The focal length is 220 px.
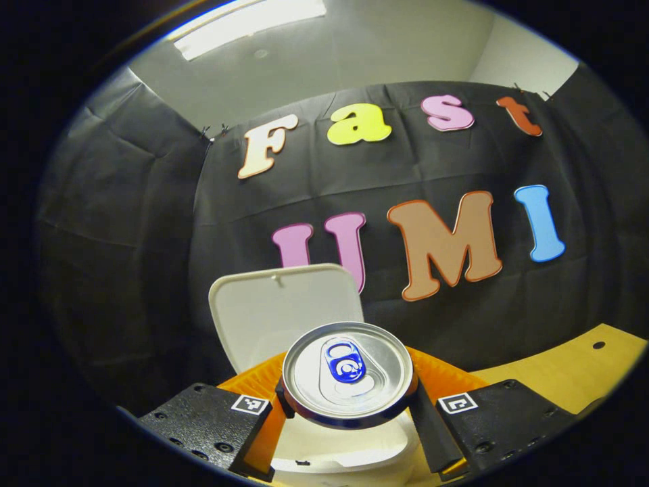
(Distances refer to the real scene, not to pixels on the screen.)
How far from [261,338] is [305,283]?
0.319 feet

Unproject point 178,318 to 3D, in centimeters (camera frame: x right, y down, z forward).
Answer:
(-54.3, 30.2, 60.3)

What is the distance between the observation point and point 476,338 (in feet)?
1.465

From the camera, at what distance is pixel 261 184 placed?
737 millimetres

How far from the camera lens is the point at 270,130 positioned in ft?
2.583

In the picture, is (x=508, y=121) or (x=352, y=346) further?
(x=508, y=121)

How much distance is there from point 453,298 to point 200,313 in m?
0.867

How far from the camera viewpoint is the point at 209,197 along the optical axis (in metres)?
0.812

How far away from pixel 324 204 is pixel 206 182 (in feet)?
1.993

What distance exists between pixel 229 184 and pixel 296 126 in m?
0.382

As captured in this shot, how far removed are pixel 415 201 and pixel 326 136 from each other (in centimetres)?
42.7

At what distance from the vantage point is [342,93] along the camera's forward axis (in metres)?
0.729

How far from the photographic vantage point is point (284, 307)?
0.232m

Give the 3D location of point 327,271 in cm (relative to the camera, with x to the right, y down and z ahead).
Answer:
(0.3, 3.5, 23.5)

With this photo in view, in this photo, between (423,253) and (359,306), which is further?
(423,253)

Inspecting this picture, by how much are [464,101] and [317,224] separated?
32.04 inches

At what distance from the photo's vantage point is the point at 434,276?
0.514m

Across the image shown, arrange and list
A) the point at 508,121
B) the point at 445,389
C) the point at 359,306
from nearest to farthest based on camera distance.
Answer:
the point at 445,389 < the point at 359,306 < the point at 508,121

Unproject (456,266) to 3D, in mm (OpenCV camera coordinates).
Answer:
(354, 70, 495)

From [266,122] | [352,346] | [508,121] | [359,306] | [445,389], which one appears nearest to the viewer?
[445,389]

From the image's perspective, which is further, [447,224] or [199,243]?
[199,243]

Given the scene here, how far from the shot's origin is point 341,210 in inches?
24.55

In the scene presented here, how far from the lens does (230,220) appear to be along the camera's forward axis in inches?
29.79
